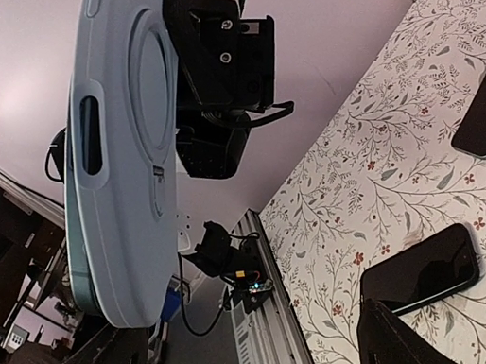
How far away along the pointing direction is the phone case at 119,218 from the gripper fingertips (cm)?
0.5 cm.
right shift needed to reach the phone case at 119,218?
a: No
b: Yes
a
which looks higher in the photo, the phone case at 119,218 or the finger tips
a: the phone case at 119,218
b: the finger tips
a
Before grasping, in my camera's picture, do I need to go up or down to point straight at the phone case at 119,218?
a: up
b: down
a
